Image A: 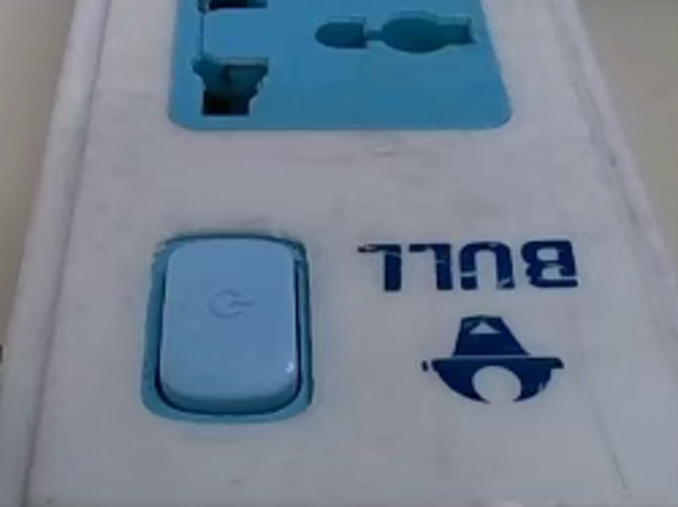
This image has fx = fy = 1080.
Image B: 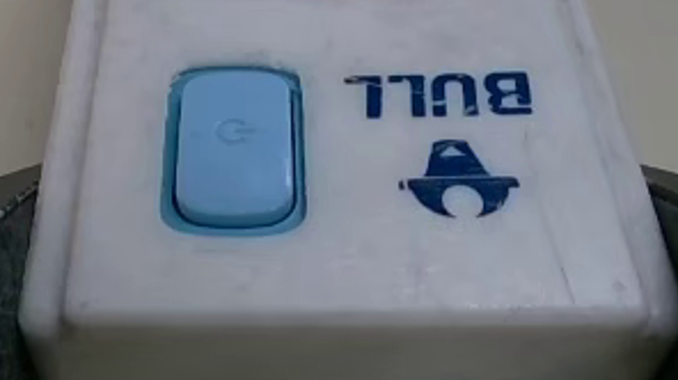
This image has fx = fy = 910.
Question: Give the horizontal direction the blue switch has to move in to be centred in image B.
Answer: right

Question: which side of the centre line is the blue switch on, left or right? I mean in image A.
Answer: left

